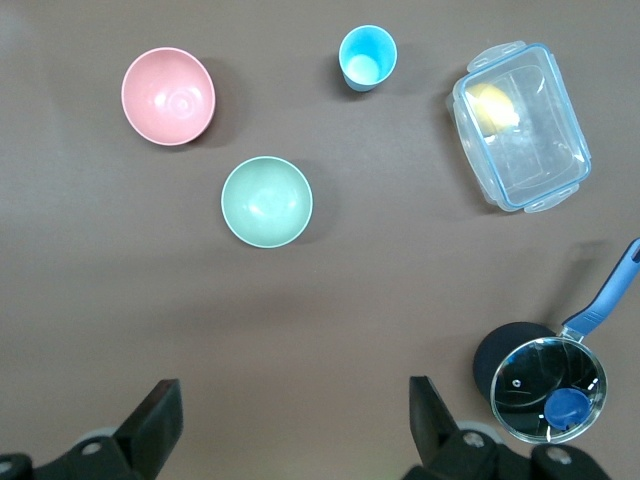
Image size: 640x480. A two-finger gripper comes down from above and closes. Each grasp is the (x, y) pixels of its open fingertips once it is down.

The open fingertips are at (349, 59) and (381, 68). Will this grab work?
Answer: No

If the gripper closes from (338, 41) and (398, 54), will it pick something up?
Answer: Yes

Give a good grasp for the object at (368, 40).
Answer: [[336, 54], [393, 73]]

